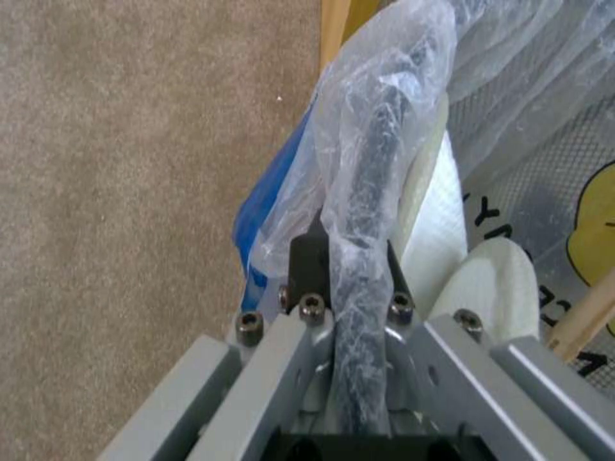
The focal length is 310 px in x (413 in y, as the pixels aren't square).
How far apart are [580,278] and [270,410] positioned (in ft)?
0.742

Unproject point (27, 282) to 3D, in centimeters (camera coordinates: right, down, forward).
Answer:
(-28.5, 3.9, 31.3)

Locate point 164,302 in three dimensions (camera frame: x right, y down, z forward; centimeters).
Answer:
(-15.1, 5.6, 32.8)

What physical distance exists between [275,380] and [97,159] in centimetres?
38.7

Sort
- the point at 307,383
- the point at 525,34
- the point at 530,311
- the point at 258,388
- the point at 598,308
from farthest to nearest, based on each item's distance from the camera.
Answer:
1. the point at 598,308
2. the point at 525,34
3. the point at 530,311
4. the point at 307,383
5. the point at 258,388

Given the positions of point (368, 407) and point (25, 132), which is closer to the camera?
point (368, 407)

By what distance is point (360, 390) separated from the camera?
0.092 metres

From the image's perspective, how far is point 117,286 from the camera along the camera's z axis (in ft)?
1.066

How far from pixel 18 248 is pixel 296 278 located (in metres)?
0.364

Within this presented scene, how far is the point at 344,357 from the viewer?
0.306 ft

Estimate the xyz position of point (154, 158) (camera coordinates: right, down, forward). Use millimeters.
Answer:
(-184, -66, 373)

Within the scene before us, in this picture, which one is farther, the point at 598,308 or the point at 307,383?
the point at 598,308

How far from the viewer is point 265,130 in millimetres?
408

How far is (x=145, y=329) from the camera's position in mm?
317

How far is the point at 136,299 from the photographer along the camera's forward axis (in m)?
0.324

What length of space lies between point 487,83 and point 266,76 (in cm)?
32.2

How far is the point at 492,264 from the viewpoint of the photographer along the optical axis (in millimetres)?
134

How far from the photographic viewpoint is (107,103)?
0.385 meters

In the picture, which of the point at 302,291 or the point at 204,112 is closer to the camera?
the point at 302,291

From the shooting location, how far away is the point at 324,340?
9.2cm

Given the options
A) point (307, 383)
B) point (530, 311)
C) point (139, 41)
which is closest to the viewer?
point (307, 383)

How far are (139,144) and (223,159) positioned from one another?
0.332ft

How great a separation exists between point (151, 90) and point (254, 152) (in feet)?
0.480
